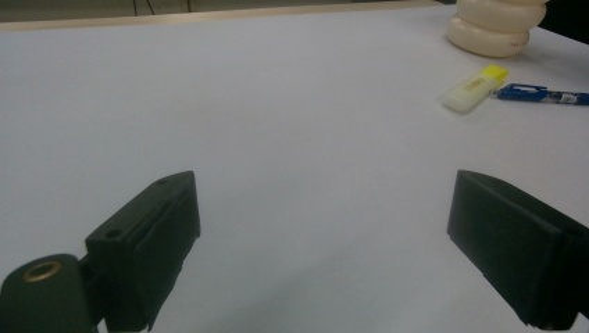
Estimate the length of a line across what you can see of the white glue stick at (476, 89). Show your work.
True size: about 2.2 cm
Endpoints: (469, 79), (482, 97)
Apparent size = sqrt((482 - 469)^2 + (97 - 79)^2) = 22 px
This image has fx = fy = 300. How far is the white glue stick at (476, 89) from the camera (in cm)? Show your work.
Depth = focal length * true size / apparent size = 300 * 2.2 / 22 = 30.0 cm
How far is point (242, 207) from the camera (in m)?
0.181
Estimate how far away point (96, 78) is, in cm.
26.5
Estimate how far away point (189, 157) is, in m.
0.206
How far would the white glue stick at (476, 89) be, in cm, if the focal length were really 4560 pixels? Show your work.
Depth = focal length * true size / apparent size = 4560 * 2.2 / 22 = 456.0 cm
